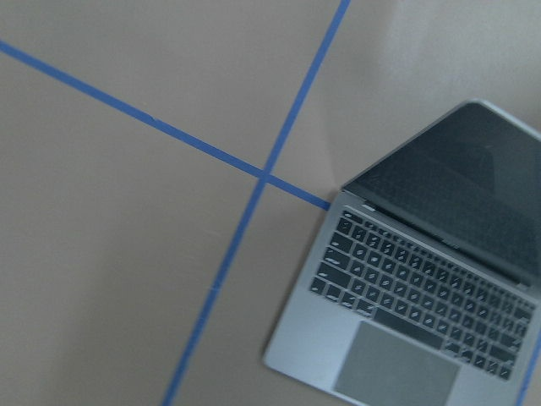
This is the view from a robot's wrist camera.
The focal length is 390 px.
(1) How far apart, point to point, are the spot at pixel column 282, row 63 and the spot at pixel column 329, row 320 (centimetres)? Roughly is fine.
Solution: 29
(2) When you look at this photo, can you tell me which of the two, the spot at pixel column 521, row 334 or the spot at pixel column 412, row 150, is positioned farther away from the camera that took it?
Solution: spot at pixel column 521, row 334
(3) distance camera the spot at pixel column 282, row 63
Use centimetres. Roughly is fine.
Solution: 44
